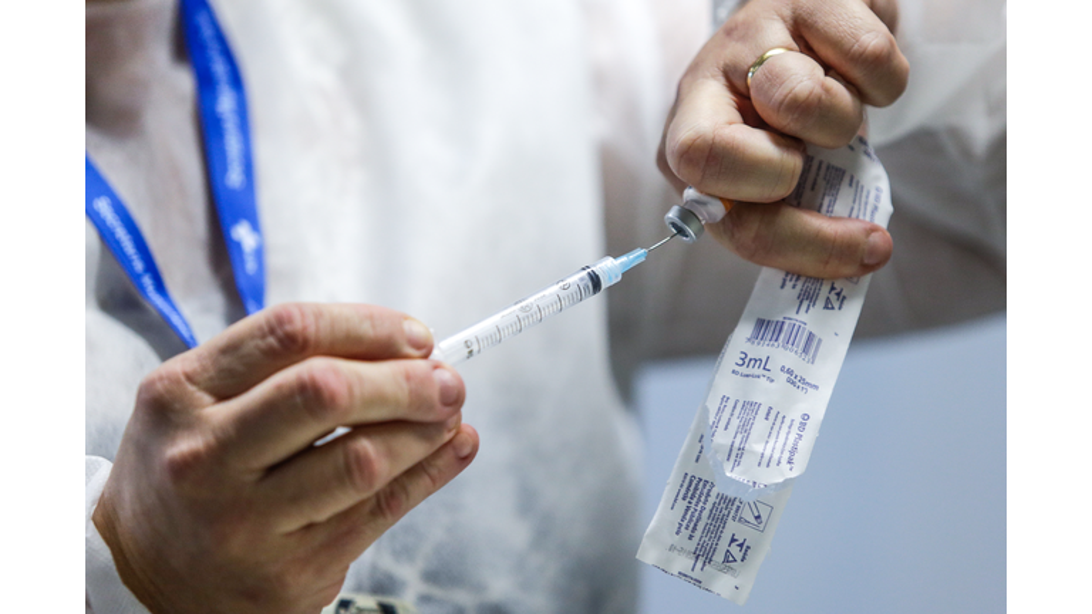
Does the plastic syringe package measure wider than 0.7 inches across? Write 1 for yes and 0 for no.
1

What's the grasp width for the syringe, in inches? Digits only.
0.4

